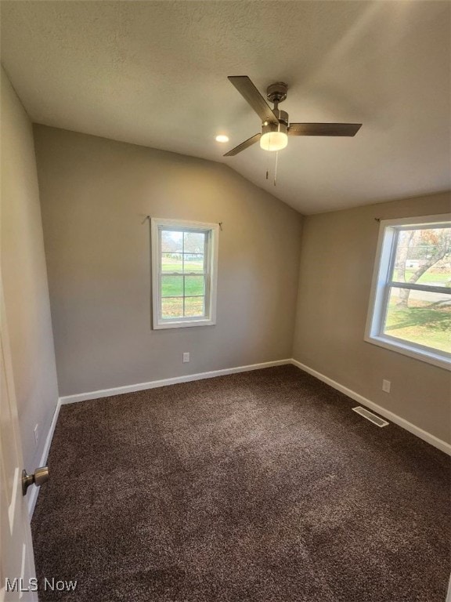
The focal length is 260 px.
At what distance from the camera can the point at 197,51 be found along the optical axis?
4.71 feet

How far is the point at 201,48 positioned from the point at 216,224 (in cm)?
183

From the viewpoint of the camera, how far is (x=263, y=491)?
185 centimetres

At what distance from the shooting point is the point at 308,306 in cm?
378

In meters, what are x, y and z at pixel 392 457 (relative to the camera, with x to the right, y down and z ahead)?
(1.40, 1.31, 2.22)

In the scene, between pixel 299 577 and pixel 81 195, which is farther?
pixel 81 195

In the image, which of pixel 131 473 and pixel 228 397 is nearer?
pixel 131 473

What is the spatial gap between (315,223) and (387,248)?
41.7 inches

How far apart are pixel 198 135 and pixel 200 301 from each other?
1804mm

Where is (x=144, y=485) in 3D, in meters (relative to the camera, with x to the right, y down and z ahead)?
(-0.57, 1.30, 1.86)

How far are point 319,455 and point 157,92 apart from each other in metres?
3.01

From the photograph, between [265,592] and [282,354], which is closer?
[265,592]

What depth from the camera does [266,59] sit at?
4.78ft

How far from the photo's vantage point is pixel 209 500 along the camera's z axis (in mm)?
1761

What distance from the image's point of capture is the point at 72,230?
257cm

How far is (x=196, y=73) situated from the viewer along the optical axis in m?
1.60

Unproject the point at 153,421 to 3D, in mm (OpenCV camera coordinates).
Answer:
(-705, 1170, 2578)

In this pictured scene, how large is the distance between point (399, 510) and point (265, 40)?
2.89 metres

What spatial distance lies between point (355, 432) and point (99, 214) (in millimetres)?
3280

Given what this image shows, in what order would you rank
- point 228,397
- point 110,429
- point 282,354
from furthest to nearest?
1. point 282,354
2. point 228,397
3. point 110,429

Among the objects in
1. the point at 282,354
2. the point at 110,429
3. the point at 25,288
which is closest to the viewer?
the point at 25,288

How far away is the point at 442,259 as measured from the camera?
2.42m

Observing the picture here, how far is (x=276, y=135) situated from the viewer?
5.11 ft
